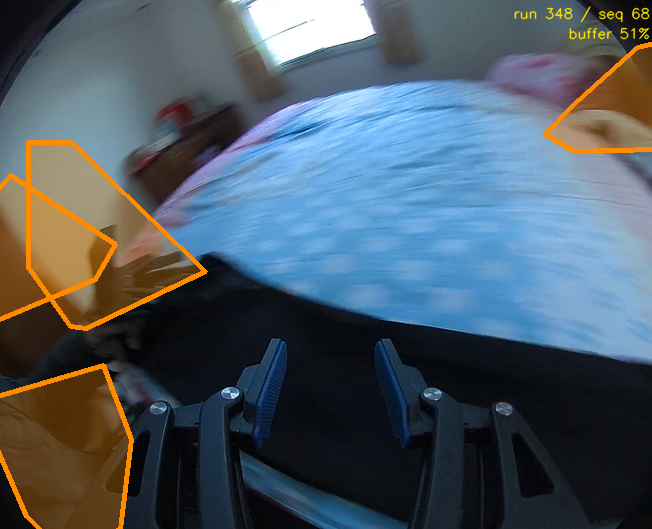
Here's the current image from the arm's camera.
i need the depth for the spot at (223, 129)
approximately 199.4 cm
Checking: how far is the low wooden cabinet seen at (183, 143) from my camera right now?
approximately 163.5 cm
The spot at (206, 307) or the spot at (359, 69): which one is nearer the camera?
the spot at (206, 307)
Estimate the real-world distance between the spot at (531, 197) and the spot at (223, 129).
approximately 257.9 cm
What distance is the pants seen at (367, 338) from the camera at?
approximately 22.8 cm
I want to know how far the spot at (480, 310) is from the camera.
approximately 19.5 cm
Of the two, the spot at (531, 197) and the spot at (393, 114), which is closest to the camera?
the spot at (531, 197)
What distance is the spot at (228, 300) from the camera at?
approximately 33.1 cm
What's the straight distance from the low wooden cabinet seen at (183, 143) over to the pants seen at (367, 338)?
approximately 224.3 cm
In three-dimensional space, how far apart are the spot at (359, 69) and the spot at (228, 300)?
approximately 223.1 cm
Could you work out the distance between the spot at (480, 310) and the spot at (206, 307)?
approximately 34.4 cm
